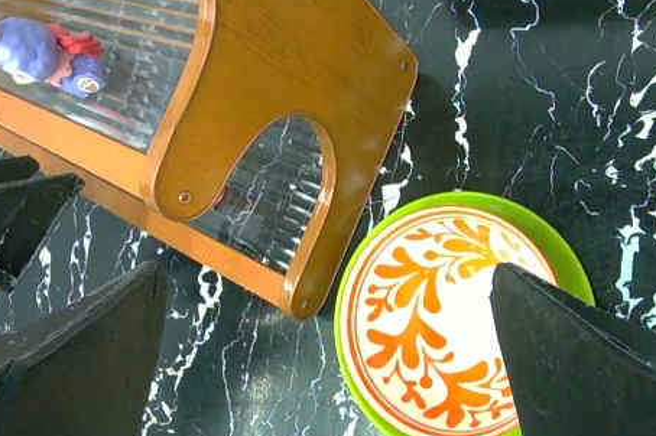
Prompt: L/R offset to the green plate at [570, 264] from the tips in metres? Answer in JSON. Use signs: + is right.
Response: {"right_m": 0.124}

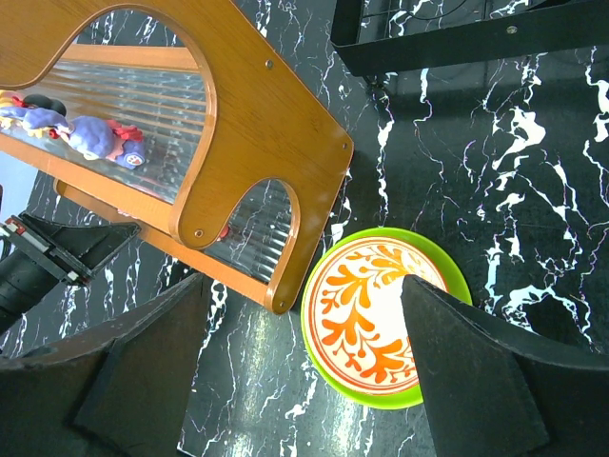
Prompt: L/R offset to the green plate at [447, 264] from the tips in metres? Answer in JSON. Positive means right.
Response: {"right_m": 0.114}

